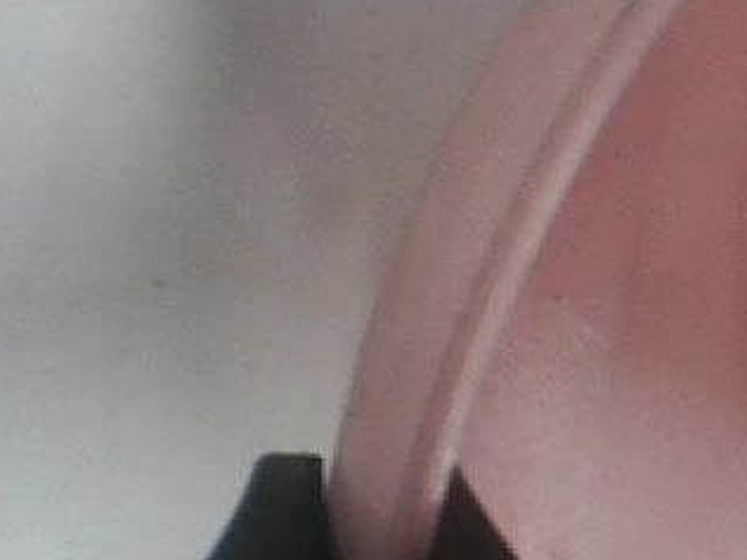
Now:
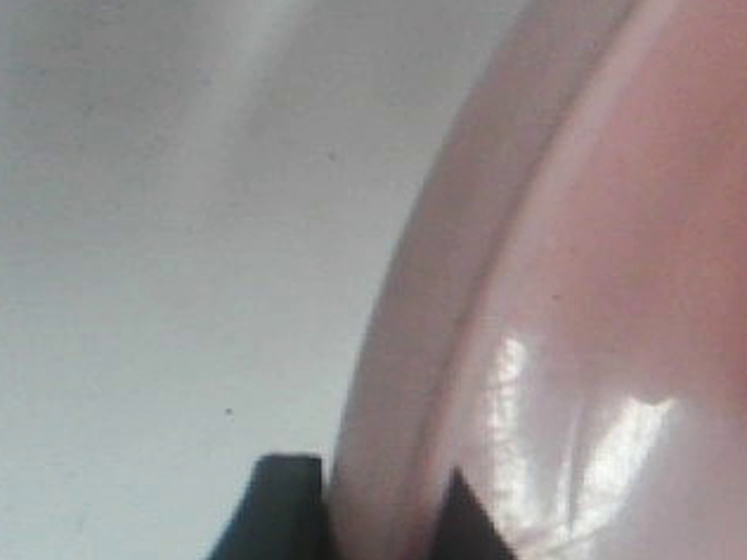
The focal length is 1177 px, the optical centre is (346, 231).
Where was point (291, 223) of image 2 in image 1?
[97, 413]
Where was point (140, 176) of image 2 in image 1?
out of view
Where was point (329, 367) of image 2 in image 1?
hidden
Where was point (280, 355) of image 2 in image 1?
out of view
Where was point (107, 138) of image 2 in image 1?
out of view
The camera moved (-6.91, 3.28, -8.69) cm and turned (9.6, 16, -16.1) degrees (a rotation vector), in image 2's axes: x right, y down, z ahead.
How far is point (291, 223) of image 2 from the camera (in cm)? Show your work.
Same point in image 1: (97, 413)
Lens distortion: small
With the camera's turn undone = (97, 413) rotated by (-9.6, -16, 16.1) degrees = (-373, 514)
Shift in x = -373 - 291 = -664 px
Pixels from centre = -373 - 346 = -719 px
Depth = (focal length * move right - pixels from centre * move ahead) / shift = (1177 * (-6.91) - (-719) * (-8.69)) / (-664) = (-8133.07 - 6248.11) / (-664) = -14381.18 / (-664) = 21.7 cm
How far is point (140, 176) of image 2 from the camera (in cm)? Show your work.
Same point in image 1: out of view, so can't triangulate
Depth ≈ 20.0 cm
